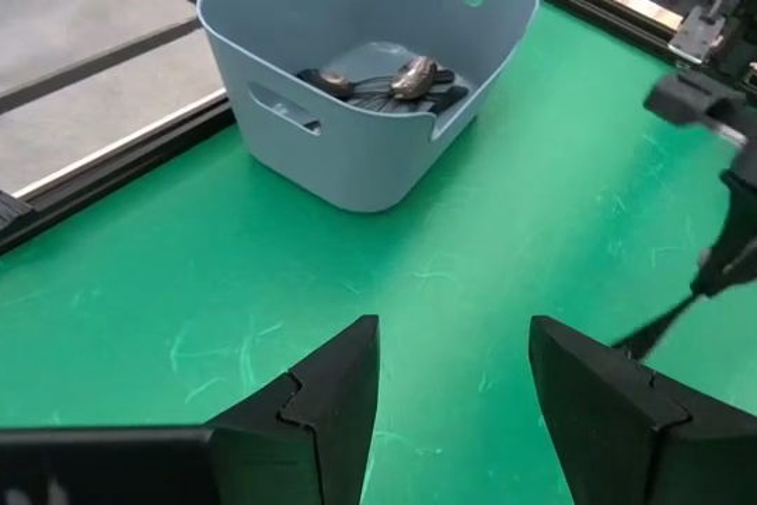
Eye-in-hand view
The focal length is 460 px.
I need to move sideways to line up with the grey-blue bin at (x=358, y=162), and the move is 49 mm to the left.
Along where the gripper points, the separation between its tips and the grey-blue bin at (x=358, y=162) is 216 mm.
